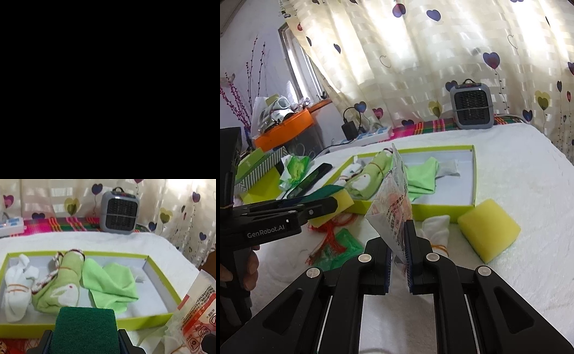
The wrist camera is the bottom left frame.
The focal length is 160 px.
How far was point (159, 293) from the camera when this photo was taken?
29.1 cm

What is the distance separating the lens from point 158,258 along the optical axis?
0.414m

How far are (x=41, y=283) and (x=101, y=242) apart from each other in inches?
9.76

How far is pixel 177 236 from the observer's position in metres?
0.878

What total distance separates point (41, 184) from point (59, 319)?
1.531 feet

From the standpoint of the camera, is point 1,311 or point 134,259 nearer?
point 1,311

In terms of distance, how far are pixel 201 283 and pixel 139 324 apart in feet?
0.338

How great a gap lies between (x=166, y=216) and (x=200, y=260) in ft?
1.373

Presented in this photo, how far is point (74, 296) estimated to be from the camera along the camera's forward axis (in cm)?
19.2

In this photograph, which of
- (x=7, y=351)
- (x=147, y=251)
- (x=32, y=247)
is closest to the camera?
(x=7, y=351)

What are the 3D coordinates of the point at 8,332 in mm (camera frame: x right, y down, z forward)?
(-111, 72, 144)

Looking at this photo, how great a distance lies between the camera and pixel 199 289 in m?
0.140

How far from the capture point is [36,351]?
0.255ft

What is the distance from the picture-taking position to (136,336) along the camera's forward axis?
0.208 m

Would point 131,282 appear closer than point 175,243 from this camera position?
Yes

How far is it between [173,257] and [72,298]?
1.175ft

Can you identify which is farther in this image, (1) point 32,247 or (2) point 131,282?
(1) point 32,247

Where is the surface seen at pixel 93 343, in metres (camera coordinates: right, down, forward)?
(-0.008, 0.050, 0.096)

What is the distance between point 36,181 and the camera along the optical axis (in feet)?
1.354

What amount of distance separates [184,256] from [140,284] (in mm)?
839

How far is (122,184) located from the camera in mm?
560

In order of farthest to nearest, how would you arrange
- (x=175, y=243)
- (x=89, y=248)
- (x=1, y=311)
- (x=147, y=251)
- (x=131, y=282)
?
(x=175, y=243)
(x=147, y=251)
(x=89, y=248)
(x=131, y=282)
(x=1, y=311)

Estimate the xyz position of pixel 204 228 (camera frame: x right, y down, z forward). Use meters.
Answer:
(0.570, -0.240, 0.810)
